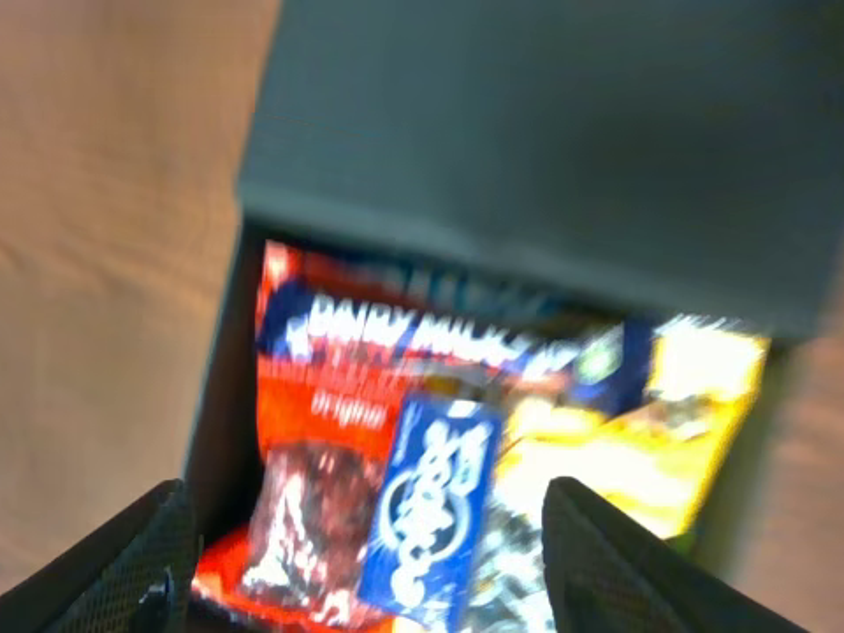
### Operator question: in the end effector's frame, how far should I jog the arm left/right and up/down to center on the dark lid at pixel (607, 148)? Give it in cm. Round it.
Right 8 centimetres, up 4 centimetres

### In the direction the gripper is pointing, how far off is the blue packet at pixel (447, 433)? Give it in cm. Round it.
9 centimetres

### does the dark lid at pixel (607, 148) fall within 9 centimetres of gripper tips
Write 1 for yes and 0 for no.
0

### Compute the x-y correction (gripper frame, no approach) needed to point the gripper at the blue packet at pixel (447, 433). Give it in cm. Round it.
Right 3 centimetres, down 5 centimetres

